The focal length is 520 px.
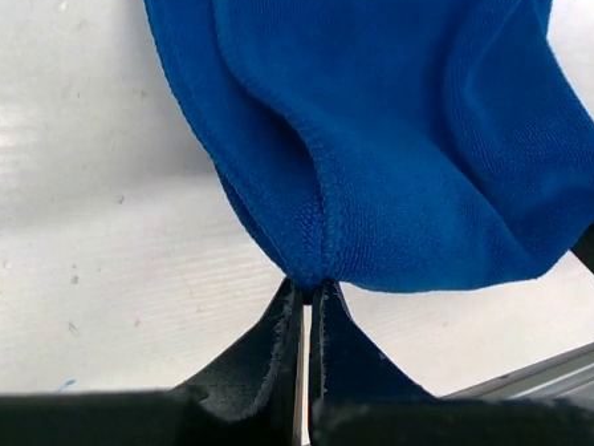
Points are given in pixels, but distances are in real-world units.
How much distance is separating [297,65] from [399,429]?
6.56 inches

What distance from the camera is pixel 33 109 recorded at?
0.565ft

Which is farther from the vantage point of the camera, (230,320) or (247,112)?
(230,320)

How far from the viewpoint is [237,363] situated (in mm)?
89

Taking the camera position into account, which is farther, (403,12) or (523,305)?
(523,305)

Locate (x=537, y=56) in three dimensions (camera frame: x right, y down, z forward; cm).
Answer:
(9.7, -6.7, 19.8)

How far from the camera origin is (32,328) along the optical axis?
207mm

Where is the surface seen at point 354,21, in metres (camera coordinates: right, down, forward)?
(0.022, -0.075, 0.189)

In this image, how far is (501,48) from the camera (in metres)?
0.200

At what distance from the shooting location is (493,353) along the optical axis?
313 mm

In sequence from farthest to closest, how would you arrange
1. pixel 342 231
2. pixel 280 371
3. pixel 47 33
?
1. pixel 47 33
2. pixel 342 231
3. pixel 280 371

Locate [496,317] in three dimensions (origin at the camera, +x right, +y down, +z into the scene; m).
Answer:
(0.118, 0.056, 0.299)

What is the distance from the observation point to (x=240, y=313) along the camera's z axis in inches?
9.29

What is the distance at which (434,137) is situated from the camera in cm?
19.6

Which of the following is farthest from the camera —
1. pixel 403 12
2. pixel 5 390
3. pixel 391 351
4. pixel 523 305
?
pixel 523 305

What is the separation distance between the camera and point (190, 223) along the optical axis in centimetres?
20.8

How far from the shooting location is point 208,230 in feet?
0.696

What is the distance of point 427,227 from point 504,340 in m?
0.192

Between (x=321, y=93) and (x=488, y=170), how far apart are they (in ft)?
0.223

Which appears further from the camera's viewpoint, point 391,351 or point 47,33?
point 391,351

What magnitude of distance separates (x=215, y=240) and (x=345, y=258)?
0.087 m

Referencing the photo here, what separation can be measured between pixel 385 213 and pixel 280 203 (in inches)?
1.24

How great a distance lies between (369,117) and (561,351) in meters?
0.248
